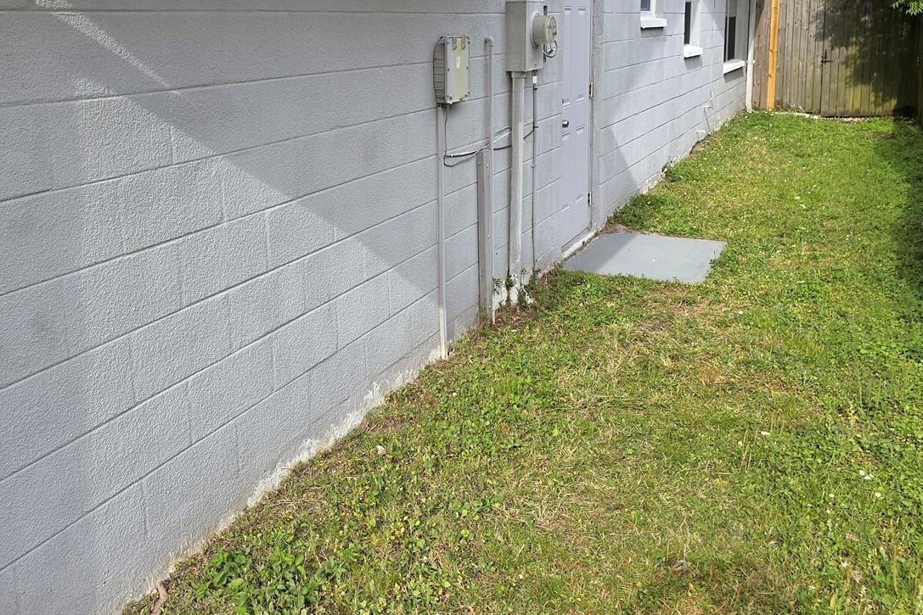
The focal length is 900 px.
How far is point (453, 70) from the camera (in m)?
3.913
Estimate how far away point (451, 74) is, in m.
3.913
